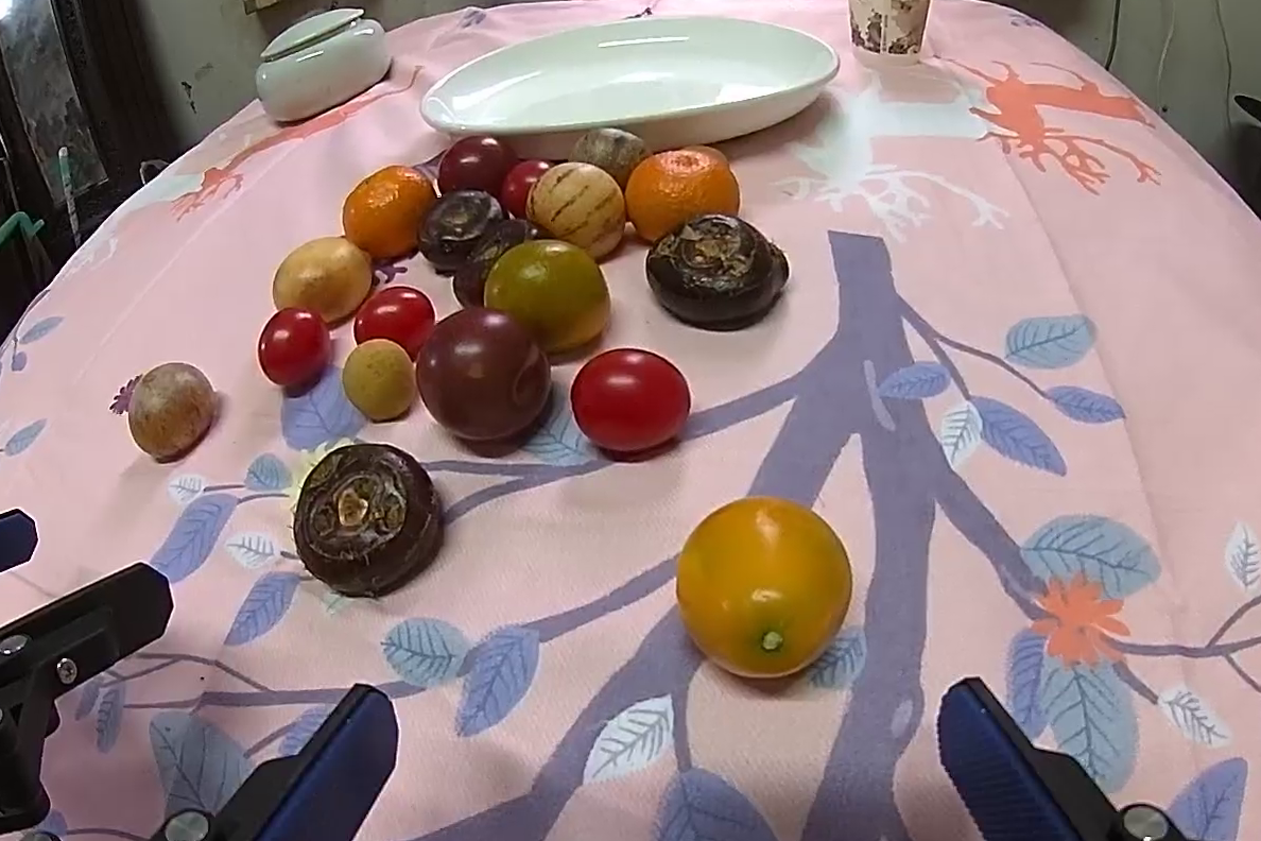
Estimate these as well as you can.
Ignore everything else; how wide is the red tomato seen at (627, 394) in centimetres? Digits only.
3.2
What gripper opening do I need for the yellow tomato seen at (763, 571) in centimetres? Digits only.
3.6
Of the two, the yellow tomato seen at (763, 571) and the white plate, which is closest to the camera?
yellow tomato
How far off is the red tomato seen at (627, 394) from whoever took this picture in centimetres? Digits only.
17.5
